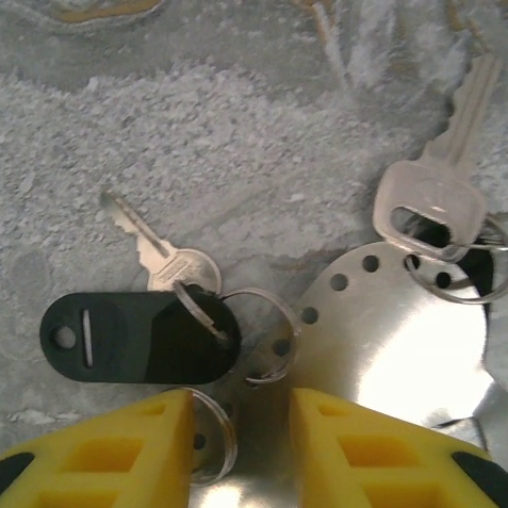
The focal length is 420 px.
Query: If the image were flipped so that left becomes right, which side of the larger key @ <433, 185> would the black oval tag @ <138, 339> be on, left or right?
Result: right
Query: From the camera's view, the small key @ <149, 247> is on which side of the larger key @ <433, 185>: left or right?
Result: left
